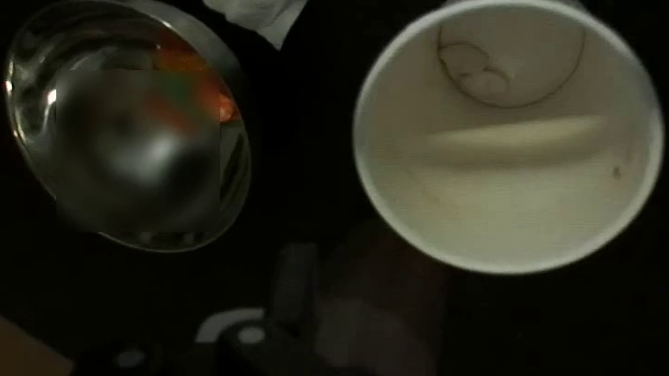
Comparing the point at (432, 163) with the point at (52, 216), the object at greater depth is the point at (52, 216).
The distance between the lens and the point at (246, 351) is 11.1cm.
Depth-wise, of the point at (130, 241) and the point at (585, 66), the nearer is the point at (585, 66).
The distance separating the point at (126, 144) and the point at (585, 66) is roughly 21.6cm.
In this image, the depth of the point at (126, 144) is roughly 33.7cm.
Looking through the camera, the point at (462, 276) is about 36.3cm away.
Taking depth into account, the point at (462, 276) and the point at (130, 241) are 17.2cm apart.
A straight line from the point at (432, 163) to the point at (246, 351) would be 16.3cm long.
